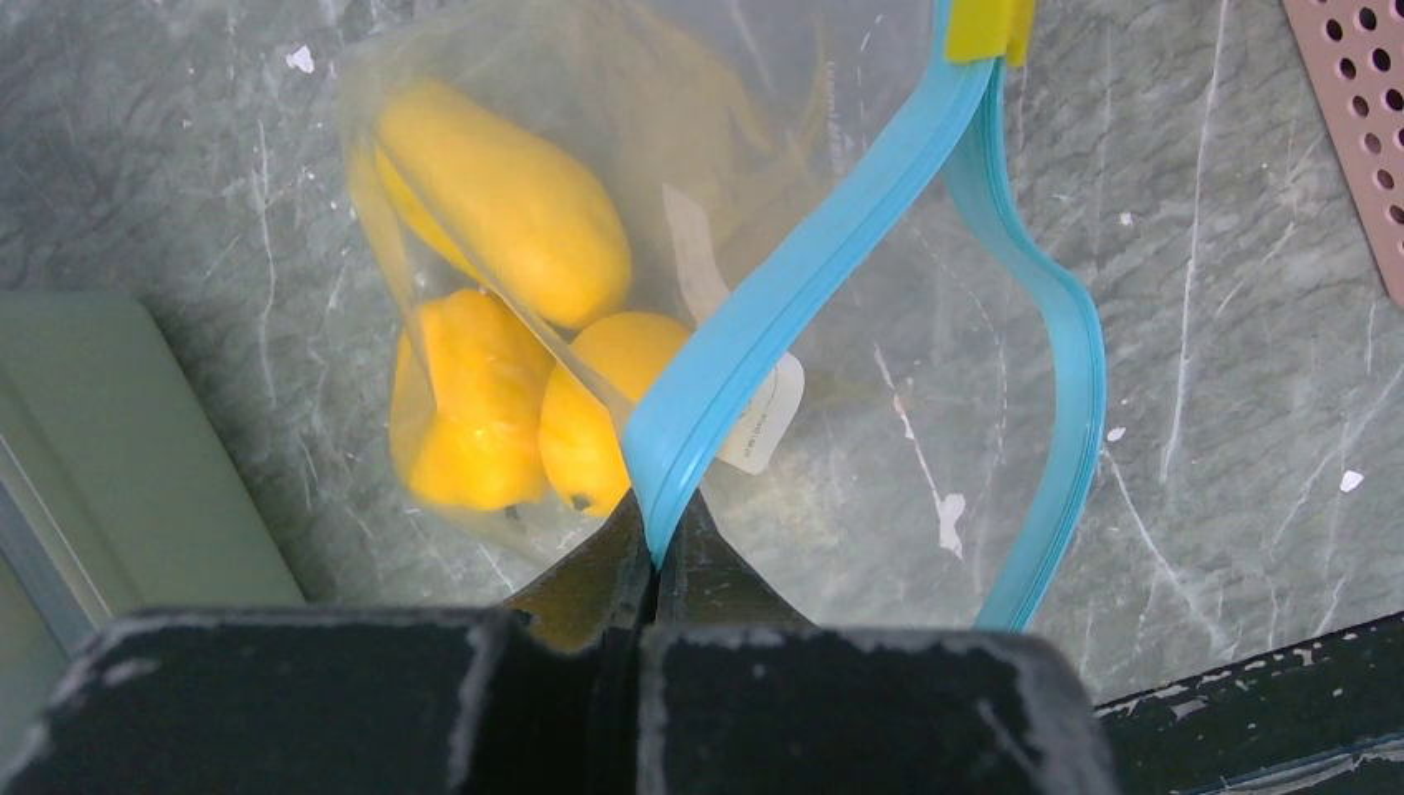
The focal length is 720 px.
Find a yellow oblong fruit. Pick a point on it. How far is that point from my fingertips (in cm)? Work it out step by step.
Where the fingertips would meet: at (670, 486), depth ≈ 14.9 cm
Yellow oblong fruit: at (509, 191), depth ≈ 27.3 cm
Ahead = object depth − fingertip depth = 27.3 − 14.9 = 12.4 cm
Right of the fingertips ≈ -6.7 cm
Down from the fingertips ≈ -9.8 cm
Distance = √(ahead² + right² + down²) = √(12.4² + (-6.7)² + (-9.8)²) = 17.2 cm
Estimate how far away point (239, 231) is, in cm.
33.0
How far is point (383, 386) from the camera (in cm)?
34.3
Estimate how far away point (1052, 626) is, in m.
0.347
